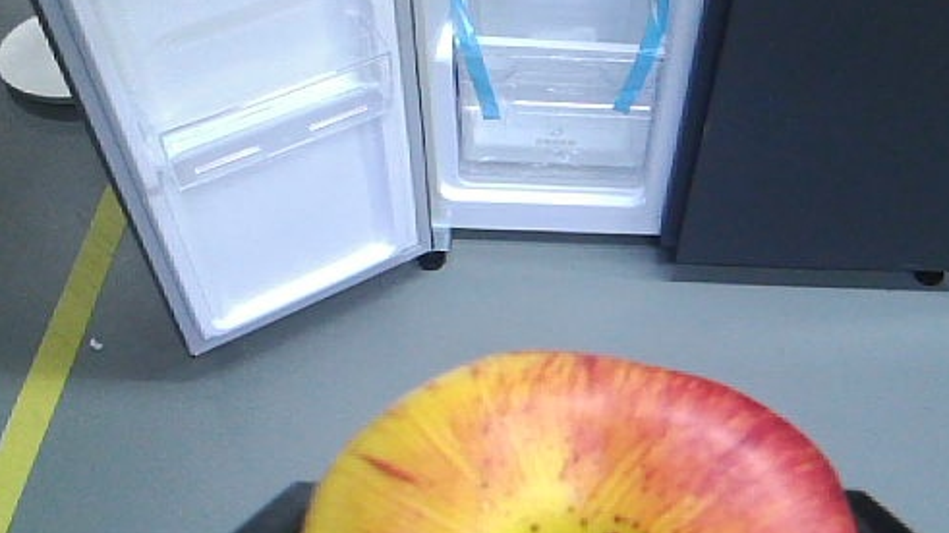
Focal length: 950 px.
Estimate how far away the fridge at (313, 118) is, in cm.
121.7
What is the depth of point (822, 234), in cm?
145.4
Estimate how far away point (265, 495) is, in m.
1.257
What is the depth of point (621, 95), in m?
1.374
